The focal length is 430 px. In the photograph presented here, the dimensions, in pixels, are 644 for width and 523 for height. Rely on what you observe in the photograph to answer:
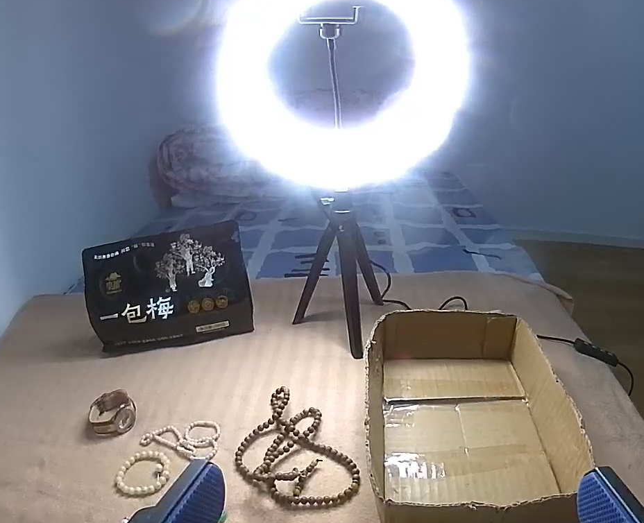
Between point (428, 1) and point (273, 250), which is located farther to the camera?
point (273, 250)

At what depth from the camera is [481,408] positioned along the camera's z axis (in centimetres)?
39.5

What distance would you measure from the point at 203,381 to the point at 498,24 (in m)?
1.702

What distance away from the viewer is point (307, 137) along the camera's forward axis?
482mm

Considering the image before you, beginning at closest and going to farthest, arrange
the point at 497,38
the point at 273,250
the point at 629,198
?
1. the point at 273,250
2. the point at 497,38
3. the point at 629,198

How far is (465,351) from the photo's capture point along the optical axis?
0.475 metres

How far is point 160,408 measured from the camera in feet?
1.466

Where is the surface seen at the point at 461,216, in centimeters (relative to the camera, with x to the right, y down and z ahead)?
(36.0, -12.5, 108.3)

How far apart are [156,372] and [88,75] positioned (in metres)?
0.824

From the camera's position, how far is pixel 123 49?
1035mm

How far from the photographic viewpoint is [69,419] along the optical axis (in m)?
0.434

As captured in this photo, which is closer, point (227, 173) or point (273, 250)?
point (273, 250)

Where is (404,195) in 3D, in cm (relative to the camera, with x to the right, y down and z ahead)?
(24.3, -20.2, 127.2)

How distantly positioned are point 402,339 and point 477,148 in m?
1.440

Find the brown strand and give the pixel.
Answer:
[294,451]

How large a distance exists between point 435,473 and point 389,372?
0.153 metres

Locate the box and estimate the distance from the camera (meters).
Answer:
(471, 413), 0.392 meters

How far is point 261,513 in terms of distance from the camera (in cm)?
31.0

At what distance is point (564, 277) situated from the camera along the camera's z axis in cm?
143.7
